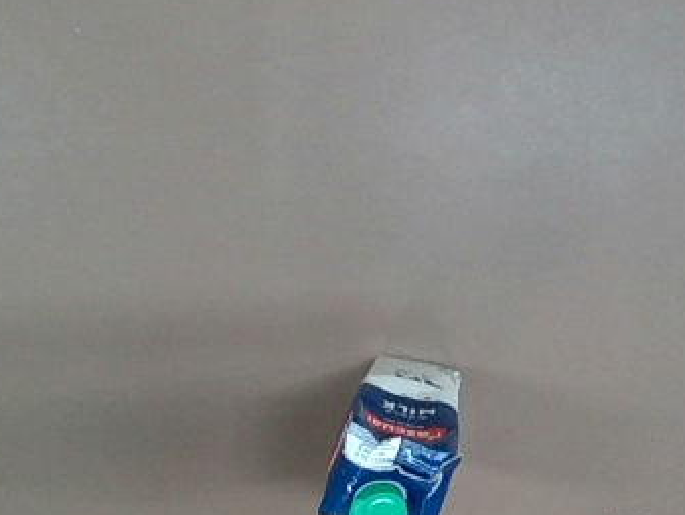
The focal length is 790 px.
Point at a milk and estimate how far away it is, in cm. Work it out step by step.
Location: (398, 453)
Opposite edges: (342, 426), (457, 466)
Apparent size = sqrt((457 - 342)^2 + (466 - 426)^2) = 122 px
Physical size: about 7.4 cm
Distance from the camera = focal length * physical size / apparent size = 790 * 7.4 / 122 = 47.9 cm
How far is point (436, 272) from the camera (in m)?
0.656
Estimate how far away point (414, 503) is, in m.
0.469
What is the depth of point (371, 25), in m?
0.640
